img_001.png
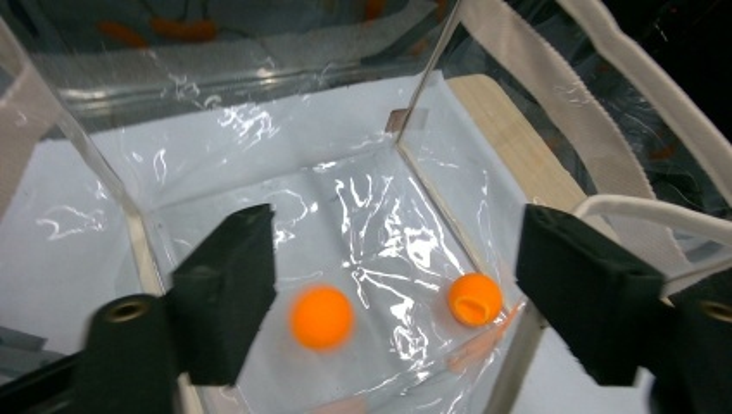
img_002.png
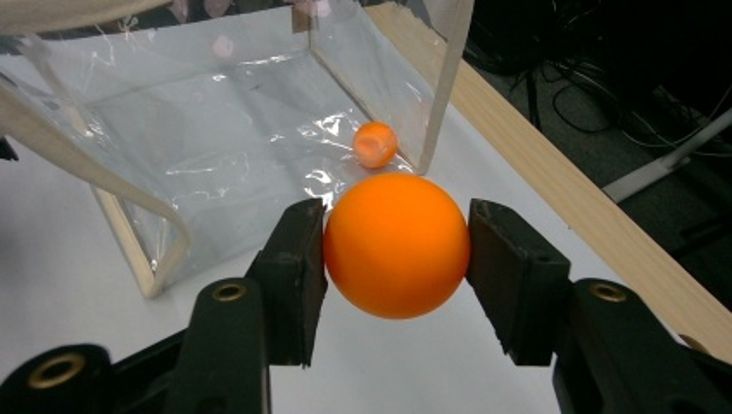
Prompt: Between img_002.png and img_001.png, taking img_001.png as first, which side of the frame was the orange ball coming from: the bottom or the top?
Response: the bottom

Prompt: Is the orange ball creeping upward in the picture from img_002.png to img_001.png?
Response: no

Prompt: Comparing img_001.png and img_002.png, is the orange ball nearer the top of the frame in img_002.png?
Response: yes

